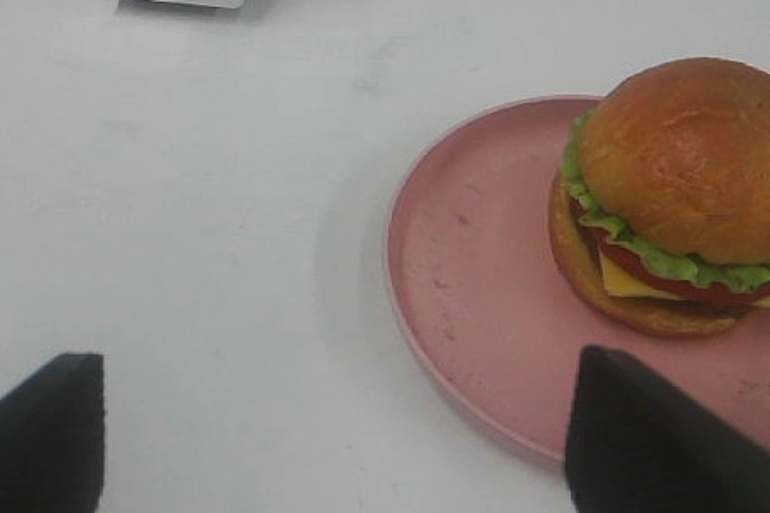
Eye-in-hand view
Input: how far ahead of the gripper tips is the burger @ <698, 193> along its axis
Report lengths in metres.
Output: 0.212 m.
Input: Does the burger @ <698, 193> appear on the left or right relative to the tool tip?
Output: Right.
